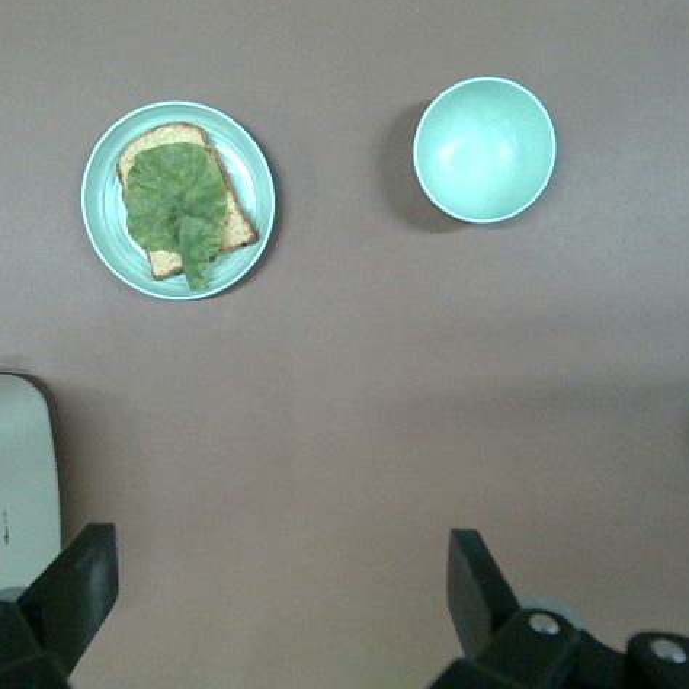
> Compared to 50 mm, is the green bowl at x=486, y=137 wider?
yes
